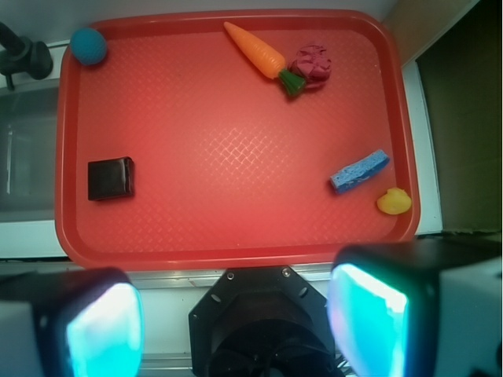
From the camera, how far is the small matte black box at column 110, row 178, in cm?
Approximately 27.1 centimetres.
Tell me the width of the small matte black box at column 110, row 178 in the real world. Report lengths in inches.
1.9 inches wide.
